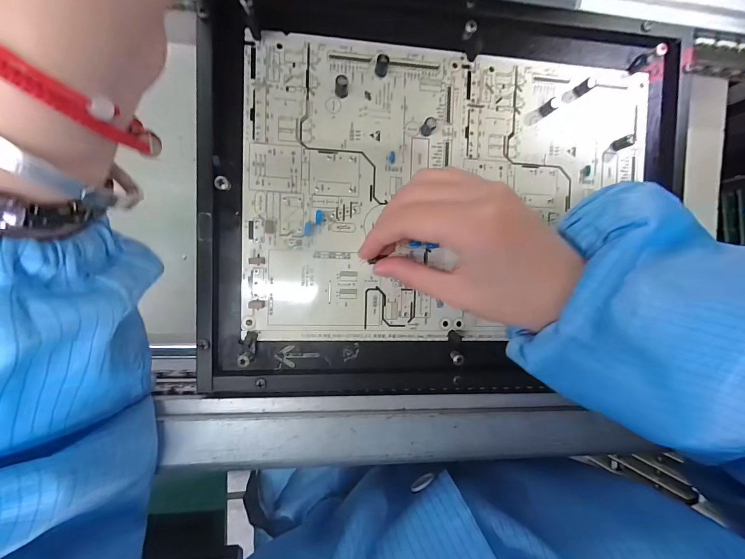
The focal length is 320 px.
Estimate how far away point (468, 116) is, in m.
0.217
